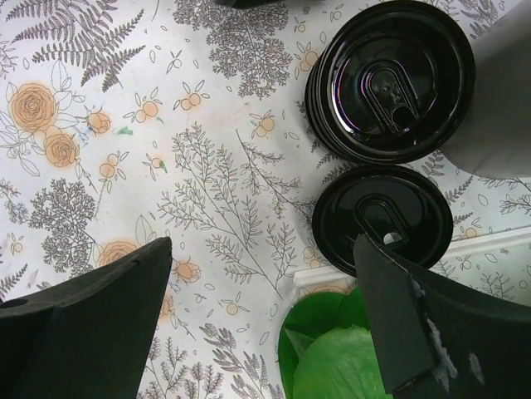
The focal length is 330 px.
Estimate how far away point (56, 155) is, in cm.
26.5
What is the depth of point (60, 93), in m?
0.262
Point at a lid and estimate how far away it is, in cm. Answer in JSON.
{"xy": [392, 204], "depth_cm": 22.8}
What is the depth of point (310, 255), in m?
0.257
